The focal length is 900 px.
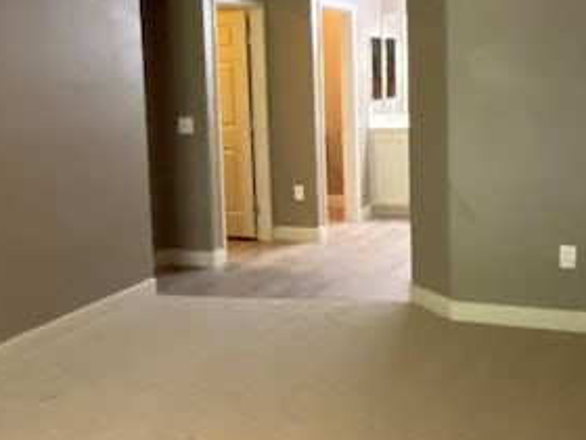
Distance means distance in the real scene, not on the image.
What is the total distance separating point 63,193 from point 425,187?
6.58ft

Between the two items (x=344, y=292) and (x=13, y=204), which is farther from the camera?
(x=344, y=292)

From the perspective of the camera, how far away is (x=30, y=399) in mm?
3864

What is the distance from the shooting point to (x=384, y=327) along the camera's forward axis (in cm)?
486

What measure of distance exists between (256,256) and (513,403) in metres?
3.39

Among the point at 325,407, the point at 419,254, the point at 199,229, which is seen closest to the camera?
the point at 325,407

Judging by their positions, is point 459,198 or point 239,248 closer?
point 459,198

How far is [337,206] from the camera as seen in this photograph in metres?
8.80

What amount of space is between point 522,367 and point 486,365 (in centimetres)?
15

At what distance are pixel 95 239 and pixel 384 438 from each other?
2.35m

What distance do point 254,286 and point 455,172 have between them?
169cm

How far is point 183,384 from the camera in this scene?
4026mm

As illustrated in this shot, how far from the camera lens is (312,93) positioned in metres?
7.19

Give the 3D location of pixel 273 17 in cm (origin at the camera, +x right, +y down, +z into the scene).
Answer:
(-16, -163, 718)

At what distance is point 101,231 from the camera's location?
17.0ft

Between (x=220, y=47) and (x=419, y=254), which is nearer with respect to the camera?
(x=419, y=254)

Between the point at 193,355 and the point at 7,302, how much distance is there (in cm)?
97

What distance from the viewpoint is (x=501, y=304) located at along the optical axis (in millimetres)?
4896

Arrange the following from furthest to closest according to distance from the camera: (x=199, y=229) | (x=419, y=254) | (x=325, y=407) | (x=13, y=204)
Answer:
(x=199, y=229) > (x=419, y=254) > (x=13, y=204) > (x=325, y=407)

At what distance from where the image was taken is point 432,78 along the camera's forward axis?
4939 millimetres

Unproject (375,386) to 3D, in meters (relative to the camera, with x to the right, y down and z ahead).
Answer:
(0.35, 0.71, 3.97)

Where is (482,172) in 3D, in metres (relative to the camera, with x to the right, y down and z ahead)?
(0.99, -0.25, 4.81)

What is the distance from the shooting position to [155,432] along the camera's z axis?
3.49 meters
